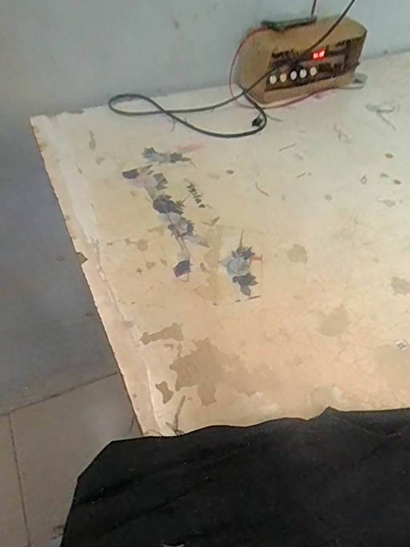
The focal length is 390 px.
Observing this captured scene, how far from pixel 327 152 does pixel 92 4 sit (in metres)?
0.326

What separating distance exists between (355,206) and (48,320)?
698 mm

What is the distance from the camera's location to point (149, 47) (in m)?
0.694

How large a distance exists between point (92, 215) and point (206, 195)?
0.433 feet

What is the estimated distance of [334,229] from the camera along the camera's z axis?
0.437m

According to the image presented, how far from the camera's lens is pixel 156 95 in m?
0.616

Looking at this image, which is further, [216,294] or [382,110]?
[382,110]

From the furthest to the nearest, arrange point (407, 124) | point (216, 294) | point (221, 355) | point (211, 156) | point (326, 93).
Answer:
point (326, 93) → point (407, 124) → point (211, 156) → point (216, 294) → point (221, 355)

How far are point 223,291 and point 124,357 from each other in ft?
0.370

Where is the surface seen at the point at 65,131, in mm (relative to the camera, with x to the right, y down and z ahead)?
(-182, -185, 532)

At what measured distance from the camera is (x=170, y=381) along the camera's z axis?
317 mm

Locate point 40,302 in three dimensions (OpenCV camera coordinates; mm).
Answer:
(-341, 62, 821)

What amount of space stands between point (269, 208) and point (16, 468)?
0.951 meters

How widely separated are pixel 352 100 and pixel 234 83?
18.7 cm

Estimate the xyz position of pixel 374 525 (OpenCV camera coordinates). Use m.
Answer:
(0.101, 0.150, 0.221)

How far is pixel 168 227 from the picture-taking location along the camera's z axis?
435mm

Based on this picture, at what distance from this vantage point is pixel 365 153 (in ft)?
1.745

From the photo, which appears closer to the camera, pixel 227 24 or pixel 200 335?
pixel 200 335

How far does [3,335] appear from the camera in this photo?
0.840 m

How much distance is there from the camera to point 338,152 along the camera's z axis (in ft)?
1.745

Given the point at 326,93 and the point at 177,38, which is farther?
the point at 326,93

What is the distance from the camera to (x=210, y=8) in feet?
1.834

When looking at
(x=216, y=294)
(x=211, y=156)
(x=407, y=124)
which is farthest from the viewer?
(x=407, y=124)
